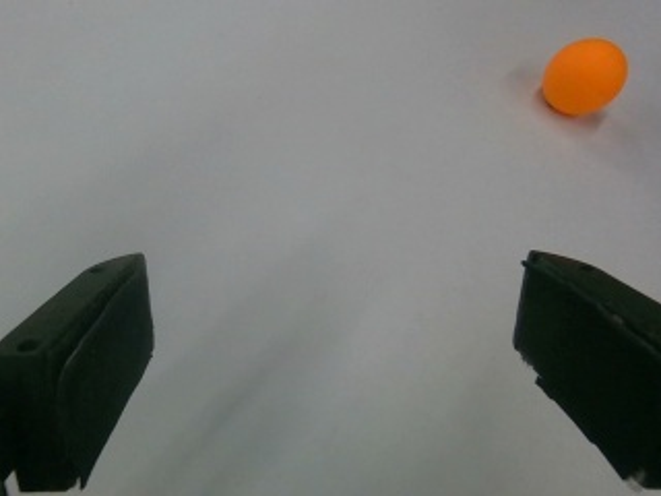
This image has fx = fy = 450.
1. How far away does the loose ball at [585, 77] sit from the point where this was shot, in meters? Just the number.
0.249
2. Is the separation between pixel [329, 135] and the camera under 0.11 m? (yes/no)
No.
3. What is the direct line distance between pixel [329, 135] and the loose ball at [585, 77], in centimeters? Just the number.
14.0
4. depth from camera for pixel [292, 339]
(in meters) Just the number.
0.174
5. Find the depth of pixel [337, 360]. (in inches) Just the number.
6.8
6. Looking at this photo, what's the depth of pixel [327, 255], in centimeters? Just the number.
19.6
